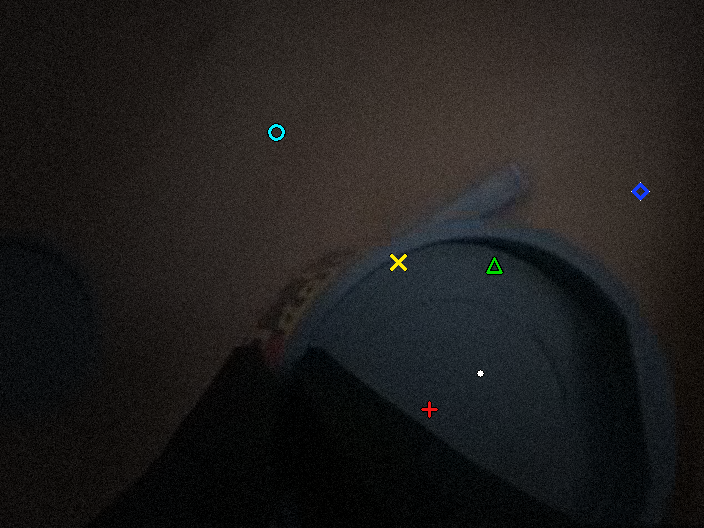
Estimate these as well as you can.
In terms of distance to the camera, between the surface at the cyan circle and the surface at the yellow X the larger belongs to the surface at the cyan circle.
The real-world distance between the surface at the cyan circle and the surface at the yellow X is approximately 203mm.
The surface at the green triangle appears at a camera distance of 122mm.
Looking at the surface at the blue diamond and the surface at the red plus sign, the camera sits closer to the surface at the red plus sign.
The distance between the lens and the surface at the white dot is 122mm.
